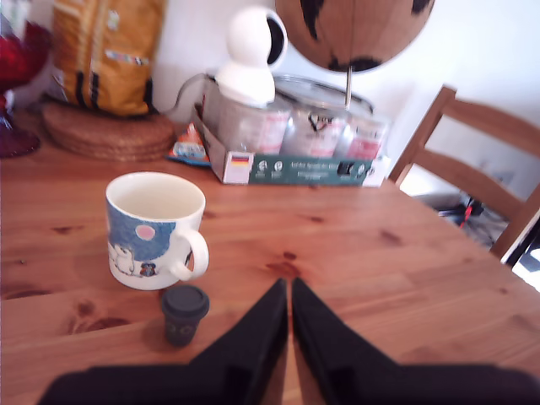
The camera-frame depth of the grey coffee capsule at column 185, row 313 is 28 cm.
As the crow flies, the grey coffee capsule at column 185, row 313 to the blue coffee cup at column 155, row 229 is 7 cm.
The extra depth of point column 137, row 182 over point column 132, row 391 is 30 cm.
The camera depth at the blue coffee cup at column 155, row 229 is 31 cm.
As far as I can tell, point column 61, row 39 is 53 cm from the camera.
